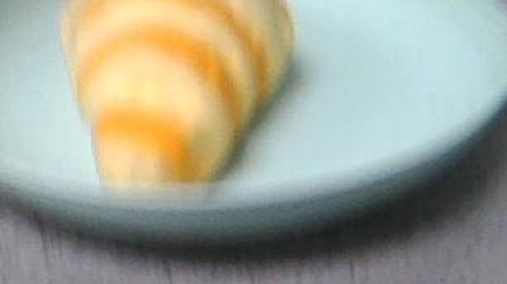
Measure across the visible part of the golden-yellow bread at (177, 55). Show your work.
Physical size ~ 7.9 cm
Opposite edges: (70, 78), (293, 31)
Size in the image = sqrt((293 - 70)**2 + (78 - 31)**2) = 228 px
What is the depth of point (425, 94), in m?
0.283
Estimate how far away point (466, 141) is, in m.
0.223
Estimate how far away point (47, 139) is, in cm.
27.9
